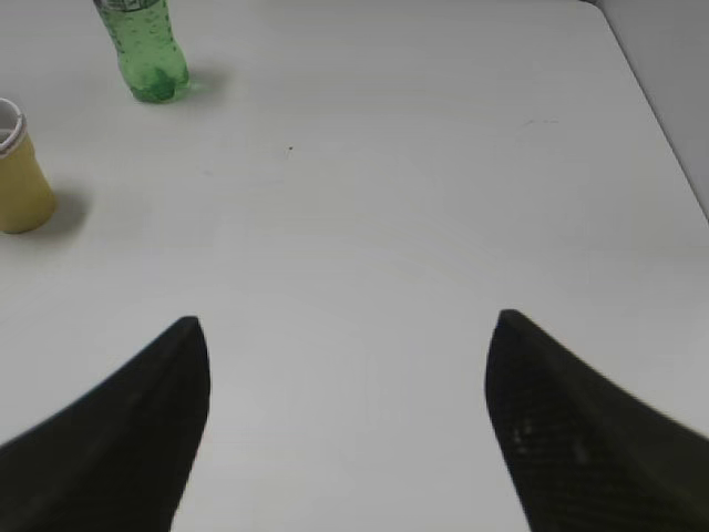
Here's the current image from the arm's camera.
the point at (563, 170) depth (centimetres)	46.2
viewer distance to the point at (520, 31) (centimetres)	57.9
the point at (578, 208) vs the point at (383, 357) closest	point at (383, 357)
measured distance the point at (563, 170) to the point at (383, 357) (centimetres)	23.1
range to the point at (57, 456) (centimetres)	6.9
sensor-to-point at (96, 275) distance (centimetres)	40.2
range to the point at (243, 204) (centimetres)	44.1
